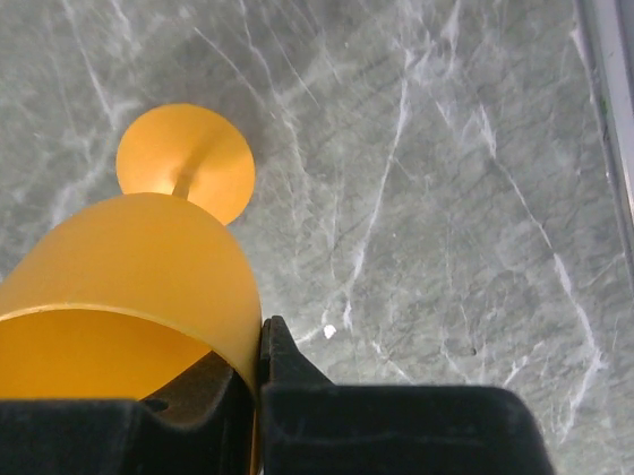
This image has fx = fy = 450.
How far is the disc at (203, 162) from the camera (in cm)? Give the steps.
Real size: about 7.1 cm
Opposite edges: (122, 137), (253, 178)
Apparent size = sqrt((253 - 122)^2 + (178 - 137)^2) = 137 px
Depth = focal length * real size / apparent size = 450 * 7.1 / 137 = 23.3 cm
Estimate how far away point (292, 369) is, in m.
0.095
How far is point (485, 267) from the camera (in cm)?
29.1
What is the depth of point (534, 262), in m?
0.289
